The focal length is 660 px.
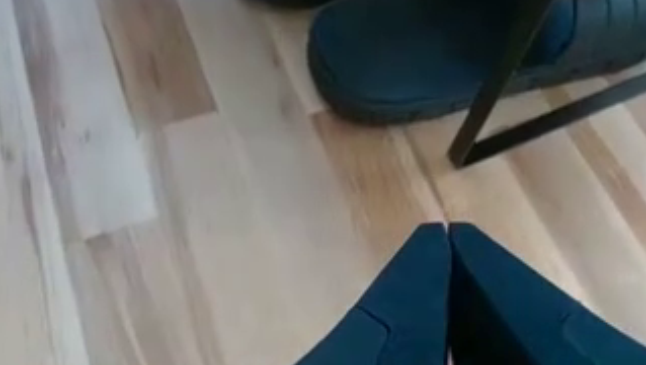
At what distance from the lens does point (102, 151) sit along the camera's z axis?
34.8 centimetres

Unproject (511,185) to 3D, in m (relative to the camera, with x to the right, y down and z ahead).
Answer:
(0.102, 0.002, 0.348)

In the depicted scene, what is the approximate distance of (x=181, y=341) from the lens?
30.4 centimetres

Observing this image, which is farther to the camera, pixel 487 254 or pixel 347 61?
pixel 347 61

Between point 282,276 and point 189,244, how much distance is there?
0.156 feet

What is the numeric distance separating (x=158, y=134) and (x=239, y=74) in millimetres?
57

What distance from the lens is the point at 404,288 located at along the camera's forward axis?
0.079m

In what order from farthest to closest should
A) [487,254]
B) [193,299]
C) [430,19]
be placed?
[430,19] → [193,299] → [487,254]

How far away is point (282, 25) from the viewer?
1.287 ft

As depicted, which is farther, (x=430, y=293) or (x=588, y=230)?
(x=588, y=230)

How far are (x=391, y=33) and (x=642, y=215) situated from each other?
17.0 cm

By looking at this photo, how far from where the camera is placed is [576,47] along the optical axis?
345mm

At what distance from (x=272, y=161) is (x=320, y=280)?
0.070m

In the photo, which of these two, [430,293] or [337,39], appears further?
[337,39]

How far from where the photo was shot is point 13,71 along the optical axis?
1.209 feet

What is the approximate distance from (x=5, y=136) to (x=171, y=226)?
0.100m

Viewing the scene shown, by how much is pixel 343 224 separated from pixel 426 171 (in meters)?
0.054

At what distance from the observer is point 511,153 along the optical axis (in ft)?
1.172

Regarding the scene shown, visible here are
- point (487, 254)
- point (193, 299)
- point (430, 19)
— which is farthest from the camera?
point (430, 19)

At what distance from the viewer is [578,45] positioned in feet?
1.129

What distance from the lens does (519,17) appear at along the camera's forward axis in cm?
24.3

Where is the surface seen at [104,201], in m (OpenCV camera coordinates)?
(-0.105, 0.009, 0.334)

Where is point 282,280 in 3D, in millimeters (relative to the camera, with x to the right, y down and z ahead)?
(-18, 46, 319)
